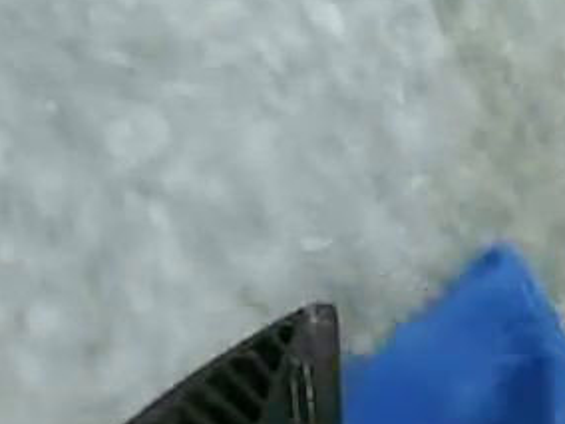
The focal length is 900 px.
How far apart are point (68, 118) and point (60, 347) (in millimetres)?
34

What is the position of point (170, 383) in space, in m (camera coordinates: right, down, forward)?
(-0.017, 0.027, 0.146)

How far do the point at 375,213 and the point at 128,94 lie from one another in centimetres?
4.5

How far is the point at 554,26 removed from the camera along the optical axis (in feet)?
0.537

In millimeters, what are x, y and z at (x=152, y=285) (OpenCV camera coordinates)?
(-20, 11, 144)

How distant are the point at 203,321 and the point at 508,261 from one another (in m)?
0.054

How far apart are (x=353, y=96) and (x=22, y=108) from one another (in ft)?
0.170

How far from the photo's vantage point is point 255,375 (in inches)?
4.56

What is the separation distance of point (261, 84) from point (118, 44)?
23 mm

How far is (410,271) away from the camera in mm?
157

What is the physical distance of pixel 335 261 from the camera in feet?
0.501

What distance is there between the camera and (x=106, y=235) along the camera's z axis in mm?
141

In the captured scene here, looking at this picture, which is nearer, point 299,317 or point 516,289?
point 299,317

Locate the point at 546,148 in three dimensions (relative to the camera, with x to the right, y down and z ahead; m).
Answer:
(0.049, -0.012, 0.165)

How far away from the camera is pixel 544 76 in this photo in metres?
0.164

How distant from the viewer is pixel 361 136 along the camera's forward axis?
0.501ft

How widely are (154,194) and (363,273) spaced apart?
38mm

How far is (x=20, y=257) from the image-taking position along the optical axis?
138 millimetres

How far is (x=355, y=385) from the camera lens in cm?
14.8

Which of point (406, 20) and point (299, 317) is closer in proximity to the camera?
point (299, 317)
